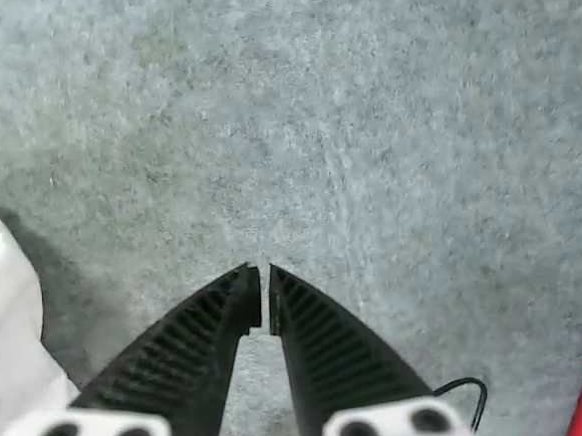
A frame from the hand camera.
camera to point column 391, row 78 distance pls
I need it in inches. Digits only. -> 9
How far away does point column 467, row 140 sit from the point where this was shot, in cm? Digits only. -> 23
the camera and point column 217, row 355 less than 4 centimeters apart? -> no
